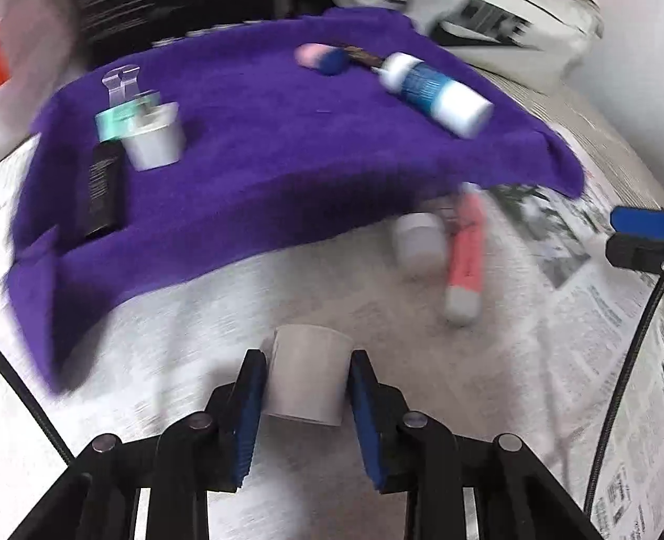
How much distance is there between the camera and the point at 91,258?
0.326 feet

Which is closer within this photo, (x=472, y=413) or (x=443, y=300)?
(x=472, y=413)

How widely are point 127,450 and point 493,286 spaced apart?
0.170 meters

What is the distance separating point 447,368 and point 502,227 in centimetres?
9.8

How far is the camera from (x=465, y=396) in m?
0.124

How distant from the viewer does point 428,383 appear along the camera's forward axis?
0.126 m

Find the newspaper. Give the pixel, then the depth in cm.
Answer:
(547, 386), 12.7 cm

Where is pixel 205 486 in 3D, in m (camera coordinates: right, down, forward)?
(-0.028, 0.050, 0.058)

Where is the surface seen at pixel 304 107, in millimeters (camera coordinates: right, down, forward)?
(-17, -112, 202)

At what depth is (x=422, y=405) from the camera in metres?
0.121

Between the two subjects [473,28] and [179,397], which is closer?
[179,397]

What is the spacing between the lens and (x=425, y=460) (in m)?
0.062

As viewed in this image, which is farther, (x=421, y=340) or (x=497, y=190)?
(x=497, y=190)

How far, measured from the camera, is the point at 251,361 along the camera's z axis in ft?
0.345

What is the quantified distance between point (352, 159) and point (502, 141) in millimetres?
100

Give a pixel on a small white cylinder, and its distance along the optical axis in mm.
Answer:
[307,375], 102 mm

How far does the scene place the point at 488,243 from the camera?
0.550 ft

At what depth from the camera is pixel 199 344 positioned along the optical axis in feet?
0.408

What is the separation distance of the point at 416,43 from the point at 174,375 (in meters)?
0.324
